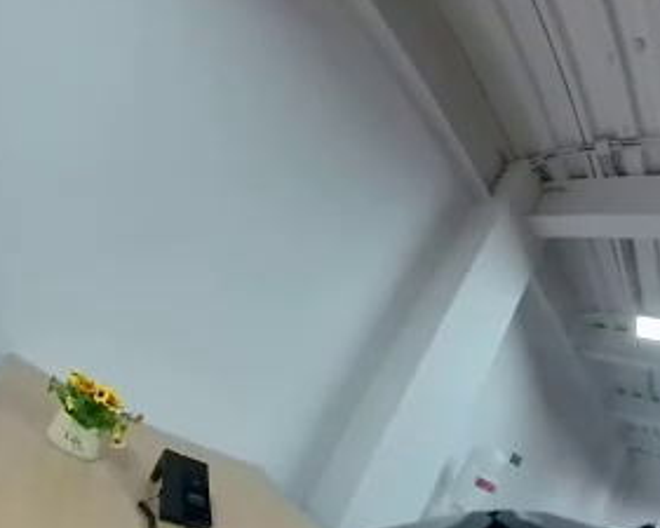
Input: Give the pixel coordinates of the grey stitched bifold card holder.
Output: not in frame
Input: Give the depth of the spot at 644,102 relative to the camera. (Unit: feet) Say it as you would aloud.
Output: four feet
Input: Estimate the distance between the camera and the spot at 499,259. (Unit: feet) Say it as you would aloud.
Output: six feet
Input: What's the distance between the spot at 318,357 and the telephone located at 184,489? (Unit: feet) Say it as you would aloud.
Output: three feet
